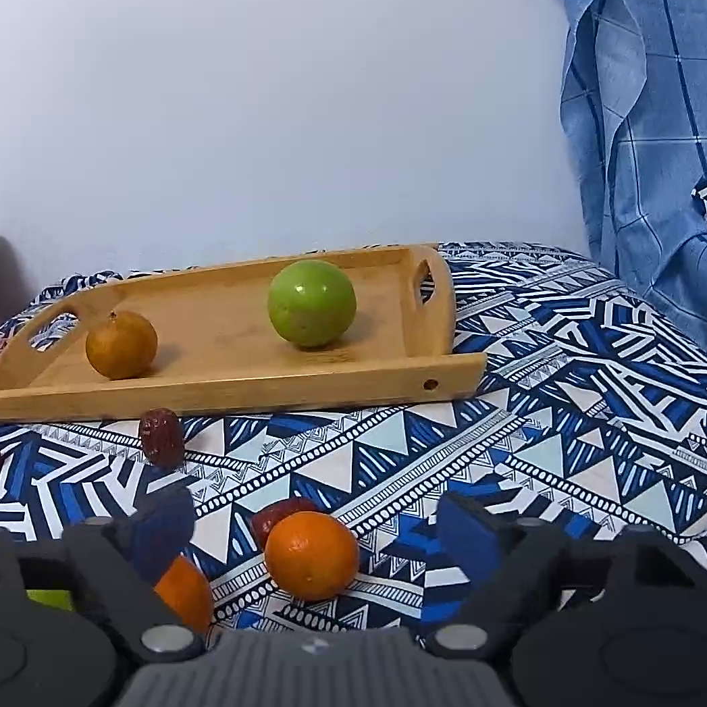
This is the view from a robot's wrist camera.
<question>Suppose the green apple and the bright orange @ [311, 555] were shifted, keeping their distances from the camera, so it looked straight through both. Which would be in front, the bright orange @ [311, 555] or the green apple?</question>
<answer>The bright orange.</answer>
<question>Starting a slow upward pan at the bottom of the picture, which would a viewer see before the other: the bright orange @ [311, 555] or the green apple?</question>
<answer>The bright orange.</answer>
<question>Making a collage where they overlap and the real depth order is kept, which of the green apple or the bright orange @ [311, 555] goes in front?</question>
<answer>The bright orange.</answer>
